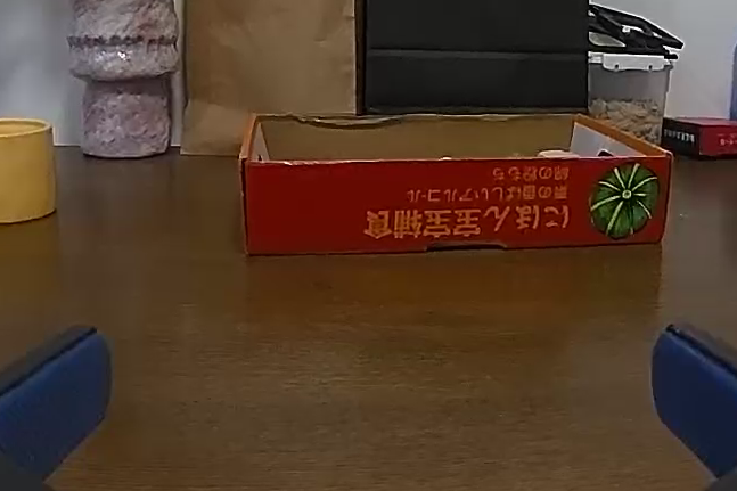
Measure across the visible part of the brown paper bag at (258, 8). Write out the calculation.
Actual size ≈ 20.9 cm
Edge pixels: (183, 8), (354, 10)
Apparent size = √((354 - 183)² + (10 - 8)²) = 171 px
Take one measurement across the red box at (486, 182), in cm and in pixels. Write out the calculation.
Actual size ≈ 32.3 cm
Edge pixels: (243, 184), (669, 182)
Apparent size = √((669 - 243)² + (184 - 182)²) = 426 px
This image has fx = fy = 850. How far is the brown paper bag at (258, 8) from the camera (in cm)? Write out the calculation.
Distance = focal length × actual size / apparent size = 850 × 20.9 / 171 = 103.9 cm
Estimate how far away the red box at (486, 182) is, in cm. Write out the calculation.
Distance = focal length × actual size / apparent size = 850 × 32.3 / 426 = 64.4 cm
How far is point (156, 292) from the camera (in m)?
0.531
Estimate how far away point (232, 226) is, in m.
0.692
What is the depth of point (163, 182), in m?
0.840
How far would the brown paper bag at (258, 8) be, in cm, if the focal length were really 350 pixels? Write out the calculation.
Distance = focal length × actual size / apparent size = 350 × 20.9 / 171 = 42.8 cm
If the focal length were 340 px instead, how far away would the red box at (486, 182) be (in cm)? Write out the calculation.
Distance = focal length × actual size / apparent size = 340 × 32.3 / 426 = 25.8 cm
